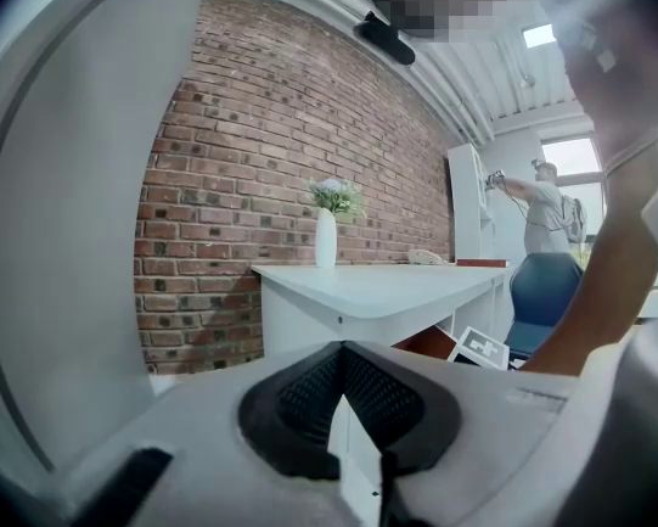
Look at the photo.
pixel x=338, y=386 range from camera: 3.9in
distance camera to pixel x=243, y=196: 24.3in
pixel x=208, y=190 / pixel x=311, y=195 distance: 14.4in
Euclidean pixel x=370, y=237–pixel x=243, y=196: 25.7in
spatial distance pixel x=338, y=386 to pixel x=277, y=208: 27.2in
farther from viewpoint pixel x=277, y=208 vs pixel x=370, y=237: pixel x=370, y=237
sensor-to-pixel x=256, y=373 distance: 3.0in
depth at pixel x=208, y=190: 21.6in
